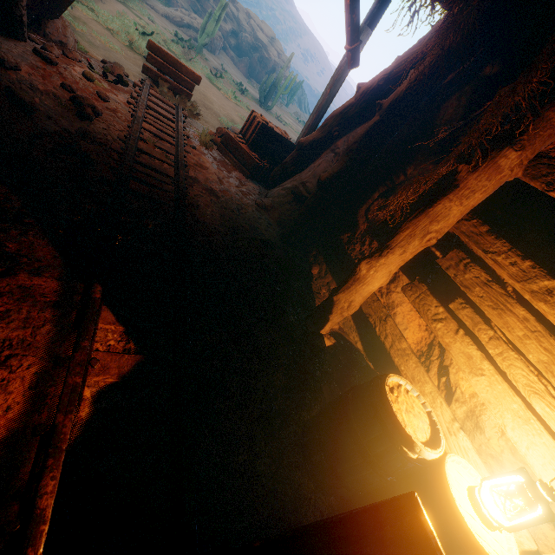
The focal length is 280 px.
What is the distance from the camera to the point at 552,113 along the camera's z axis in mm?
2322

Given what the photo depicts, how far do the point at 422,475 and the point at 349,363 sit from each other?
6.10ft

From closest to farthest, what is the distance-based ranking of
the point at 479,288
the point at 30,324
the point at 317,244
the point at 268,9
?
the point at 30,324, the point at 479,288, the point at 317,244, the point at 268,9

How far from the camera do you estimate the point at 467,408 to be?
2.83 m

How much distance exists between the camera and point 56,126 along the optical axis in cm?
336

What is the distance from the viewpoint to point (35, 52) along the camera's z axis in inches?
154

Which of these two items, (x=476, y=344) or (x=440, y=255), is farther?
(x=440, y=255)

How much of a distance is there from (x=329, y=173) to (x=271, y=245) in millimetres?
1486

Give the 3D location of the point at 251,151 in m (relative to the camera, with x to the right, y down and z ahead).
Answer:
(-0.58, -2.84, 6.24)

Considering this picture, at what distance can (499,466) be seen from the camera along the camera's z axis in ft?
8.54

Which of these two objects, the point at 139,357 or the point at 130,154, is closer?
the point at 139,357

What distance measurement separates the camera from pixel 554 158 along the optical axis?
2.45 m

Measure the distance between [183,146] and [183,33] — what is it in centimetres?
2306

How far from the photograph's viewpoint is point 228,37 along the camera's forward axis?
87.9 feet

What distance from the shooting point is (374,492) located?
205 cm

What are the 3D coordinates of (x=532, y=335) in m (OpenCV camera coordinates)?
(2.07, 0.47, 2.26)

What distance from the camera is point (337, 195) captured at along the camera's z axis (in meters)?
4.60

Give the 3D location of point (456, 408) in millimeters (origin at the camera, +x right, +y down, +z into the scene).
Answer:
(1880, 1371, 2914)

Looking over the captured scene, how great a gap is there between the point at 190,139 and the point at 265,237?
2870mm

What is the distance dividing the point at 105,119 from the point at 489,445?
6139 mm

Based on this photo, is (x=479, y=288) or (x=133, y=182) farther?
(x=133, y=182)

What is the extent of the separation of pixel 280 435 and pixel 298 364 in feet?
2.58

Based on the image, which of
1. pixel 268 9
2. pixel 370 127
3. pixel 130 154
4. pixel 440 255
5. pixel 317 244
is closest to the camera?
pixel 440 255
